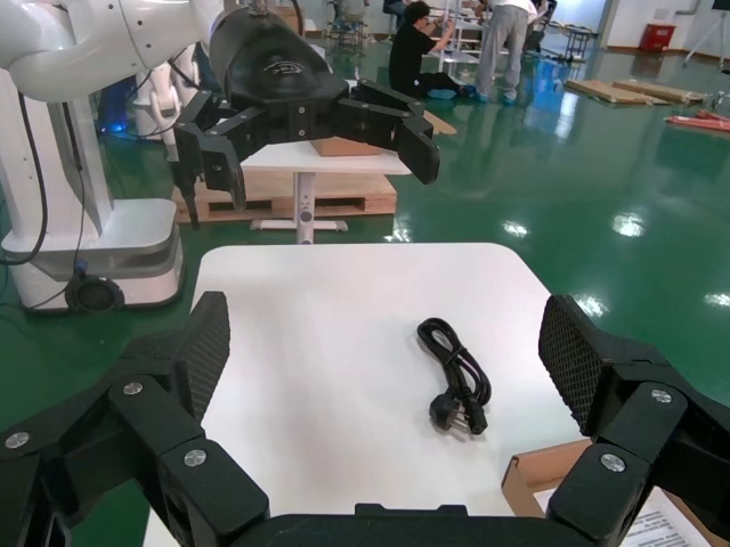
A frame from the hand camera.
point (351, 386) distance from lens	0.611m
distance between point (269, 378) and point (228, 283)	0.233m
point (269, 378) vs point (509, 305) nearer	Point (269, 378)
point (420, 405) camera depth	0.592m
